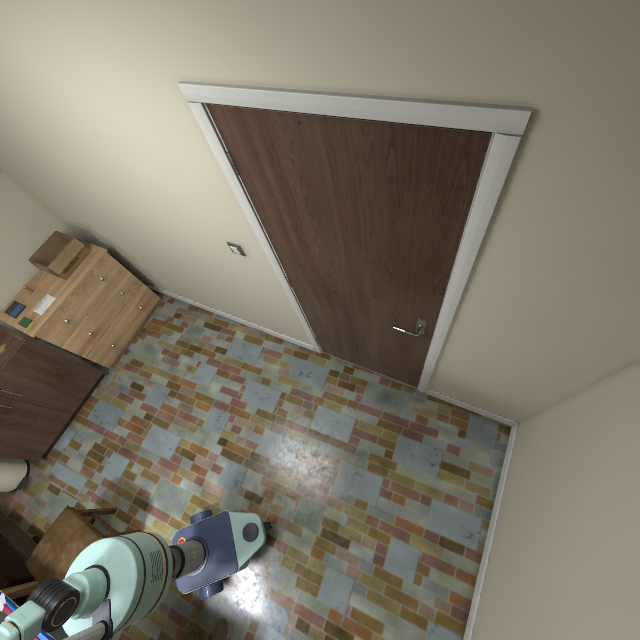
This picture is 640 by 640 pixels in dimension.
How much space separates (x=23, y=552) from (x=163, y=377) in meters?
1.40

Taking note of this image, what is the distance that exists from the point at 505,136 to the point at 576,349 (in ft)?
2.99

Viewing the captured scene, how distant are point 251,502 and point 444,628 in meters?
1.33

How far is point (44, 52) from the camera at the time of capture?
3.508 ft

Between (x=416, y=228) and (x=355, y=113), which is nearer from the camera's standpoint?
(x=355, y=113)

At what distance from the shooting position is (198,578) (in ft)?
6.33

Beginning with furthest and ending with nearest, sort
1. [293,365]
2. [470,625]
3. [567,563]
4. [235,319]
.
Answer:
[235,319]
[293,365]
[470,625]
[567,563]

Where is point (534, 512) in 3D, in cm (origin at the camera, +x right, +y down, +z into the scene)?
(97.5, 87.5, 149.4)

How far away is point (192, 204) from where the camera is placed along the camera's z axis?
1511 mm

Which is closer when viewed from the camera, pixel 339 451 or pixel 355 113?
pixel 355 113

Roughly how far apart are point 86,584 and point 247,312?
1.78 metres

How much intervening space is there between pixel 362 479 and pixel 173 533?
1368 mm

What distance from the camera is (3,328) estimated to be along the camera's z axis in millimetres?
2367

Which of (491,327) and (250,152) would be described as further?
(491,327)

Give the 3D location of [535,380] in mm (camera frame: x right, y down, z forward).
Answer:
(1012, 284, 1543)

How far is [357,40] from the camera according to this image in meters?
0.65

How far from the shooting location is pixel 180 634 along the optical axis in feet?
6.62

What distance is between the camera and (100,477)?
2.56 m

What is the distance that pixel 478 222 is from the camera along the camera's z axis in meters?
0.89

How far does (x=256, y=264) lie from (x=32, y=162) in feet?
4.78

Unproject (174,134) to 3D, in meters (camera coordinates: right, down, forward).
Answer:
(-0.505, -0.644, 1.141)

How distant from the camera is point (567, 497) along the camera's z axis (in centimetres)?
126.6

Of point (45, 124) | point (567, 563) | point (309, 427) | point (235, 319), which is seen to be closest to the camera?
point (567, 563)
